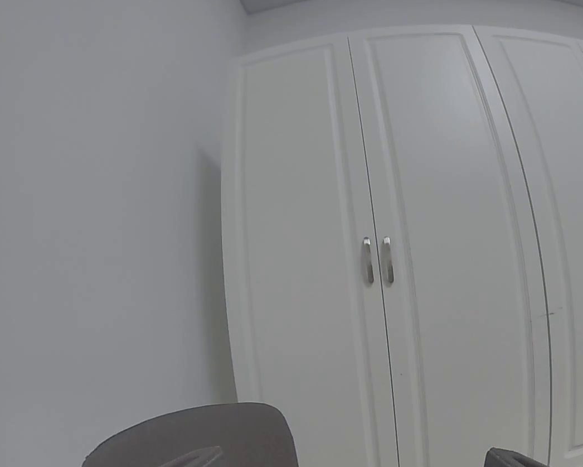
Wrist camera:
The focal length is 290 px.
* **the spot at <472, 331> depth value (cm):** 53.5
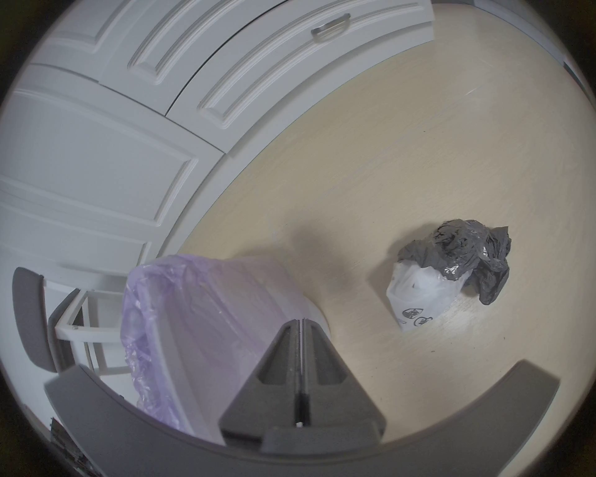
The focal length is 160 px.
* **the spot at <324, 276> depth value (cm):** 27.4
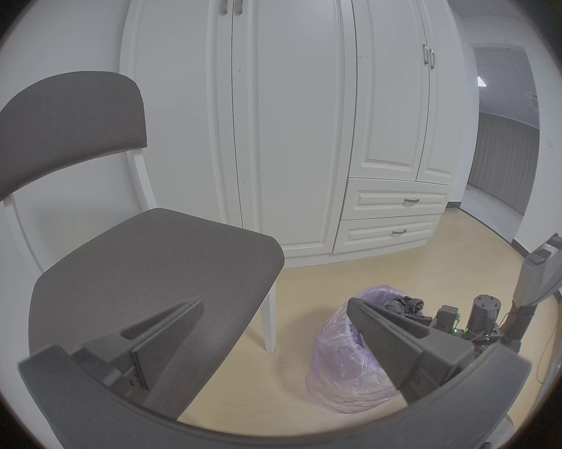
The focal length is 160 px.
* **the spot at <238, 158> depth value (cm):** 47.9
